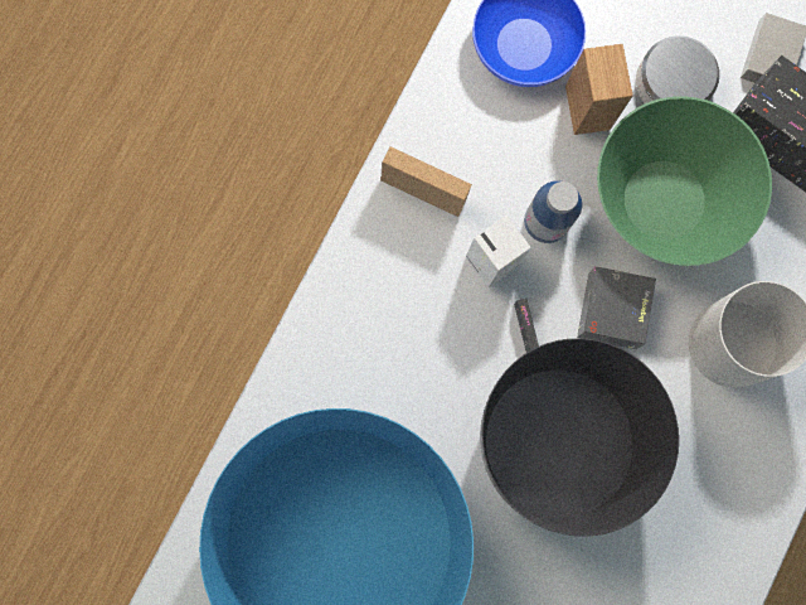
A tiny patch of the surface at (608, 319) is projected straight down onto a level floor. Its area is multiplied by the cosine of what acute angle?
approximately 0°
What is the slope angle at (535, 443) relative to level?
approximately 0°
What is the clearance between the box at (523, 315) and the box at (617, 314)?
approximately 5 cm
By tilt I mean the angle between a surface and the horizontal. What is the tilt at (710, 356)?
approximately 90°
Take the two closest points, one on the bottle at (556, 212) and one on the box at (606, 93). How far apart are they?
approximately 8 cm
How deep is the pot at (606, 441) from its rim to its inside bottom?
approximately 12 cm
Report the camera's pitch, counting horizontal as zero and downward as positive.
approximately 80°
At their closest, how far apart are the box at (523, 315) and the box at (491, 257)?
approximately 3 cm
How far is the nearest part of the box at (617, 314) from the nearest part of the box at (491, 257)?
approximately 7 cm
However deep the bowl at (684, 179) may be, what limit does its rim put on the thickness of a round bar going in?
approximately 17 cm
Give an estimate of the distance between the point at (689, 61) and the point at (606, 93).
approximately 15 cm
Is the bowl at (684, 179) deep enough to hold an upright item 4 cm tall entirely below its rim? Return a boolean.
true
